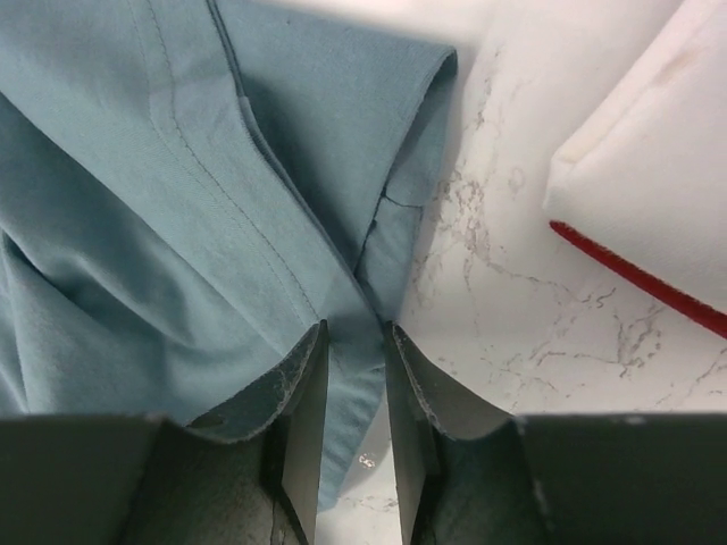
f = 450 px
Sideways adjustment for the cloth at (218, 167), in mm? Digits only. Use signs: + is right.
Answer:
-39
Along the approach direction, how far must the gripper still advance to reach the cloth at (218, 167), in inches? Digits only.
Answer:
1.0
